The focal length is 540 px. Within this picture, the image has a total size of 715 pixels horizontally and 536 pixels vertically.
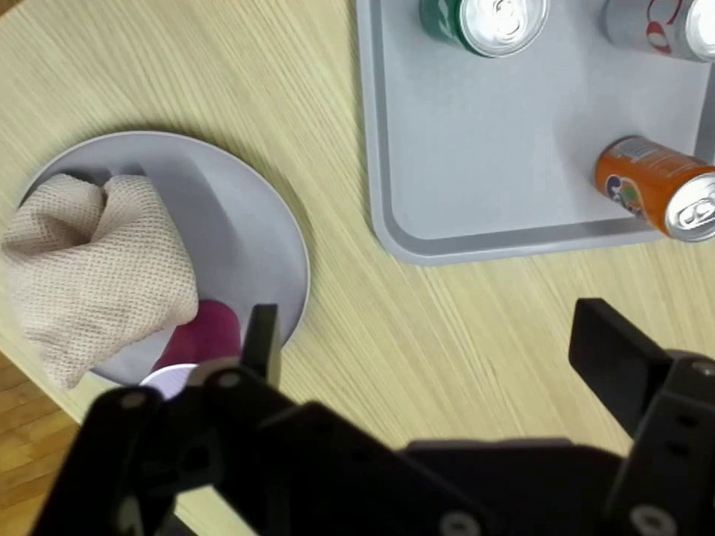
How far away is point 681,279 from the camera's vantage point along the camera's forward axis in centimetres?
55.4

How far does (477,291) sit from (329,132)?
0.697 ft

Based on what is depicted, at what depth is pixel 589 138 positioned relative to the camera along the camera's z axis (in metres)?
0.477

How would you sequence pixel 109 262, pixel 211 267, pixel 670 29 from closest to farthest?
pixel 670 29
pixel 109 262
pixel 211 267

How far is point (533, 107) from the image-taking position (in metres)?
0.460

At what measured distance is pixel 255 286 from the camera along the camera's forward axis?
0.506m

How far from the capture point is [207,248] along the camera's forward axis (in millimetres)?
485

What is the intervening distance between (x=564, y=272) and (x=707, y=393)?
45.2 cm

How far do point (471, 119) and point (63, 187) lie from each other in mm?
339

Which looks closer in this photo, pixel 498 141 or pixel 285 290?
pixel 498 141

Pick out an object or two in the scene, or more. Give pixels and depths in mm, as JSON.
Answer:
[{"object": "round grey plate", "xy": [251, 230], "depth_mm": 481}]

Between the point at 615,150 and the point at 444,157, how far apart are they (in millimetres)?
143

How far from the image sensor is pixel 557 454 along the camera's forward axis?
9.4cm

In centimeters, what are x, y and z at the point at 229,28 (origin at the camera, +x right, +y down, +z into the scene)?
(-9.9, -18.4, 41.0)

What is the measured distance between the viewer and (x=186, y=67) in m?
0.419

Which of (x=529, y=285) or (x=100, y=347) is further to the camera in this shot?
(x=529, y=285)

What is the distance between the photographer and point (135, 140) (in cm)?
42.9

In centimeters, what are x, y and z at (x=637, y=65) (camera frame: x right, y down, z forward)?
(22.6, -16.4, 45.3)
